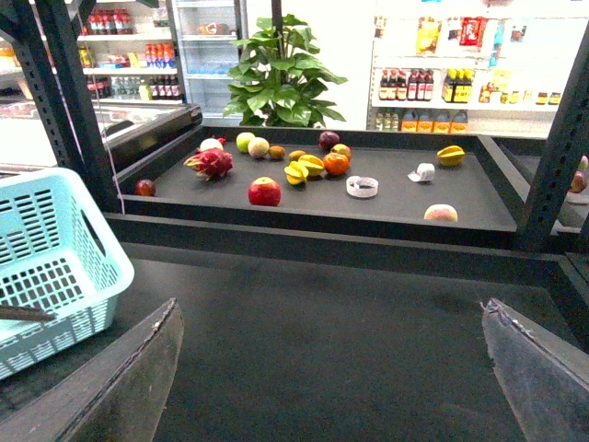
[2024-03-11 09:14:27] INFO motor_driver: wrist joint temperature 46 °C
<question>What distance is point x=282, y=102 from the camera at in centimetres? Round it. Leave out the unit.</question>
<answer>228</answer>
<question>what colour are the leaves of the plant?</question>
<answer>green</answer>
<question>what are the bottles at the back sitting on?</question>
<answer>on shelves</answer>
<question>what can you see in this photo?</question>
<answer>basket, fruit, plant, bottles, shelves</answer>
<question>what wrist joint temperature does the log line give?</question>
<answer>the log gives a wrist joint temperature of 46 °c.</answer>
